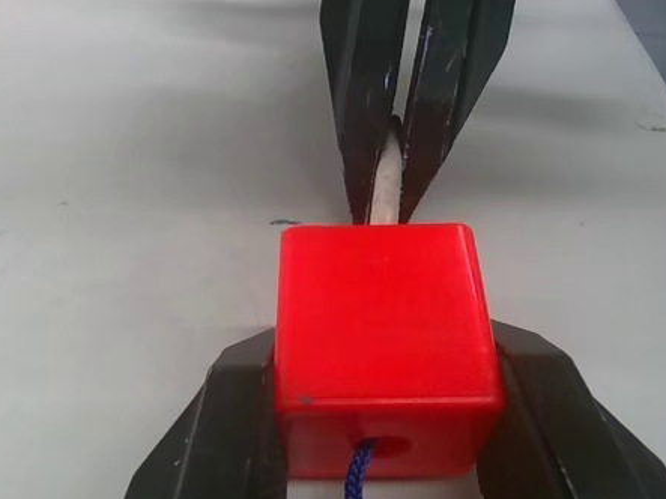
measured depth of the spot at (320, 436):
3.0 in
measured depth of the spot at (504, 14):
4.4 in
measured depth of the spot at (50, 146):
5.3 in
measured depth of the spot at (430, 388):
2.9 in
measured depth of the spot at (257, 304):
4.4 in
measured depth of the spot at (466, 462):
3.3 in
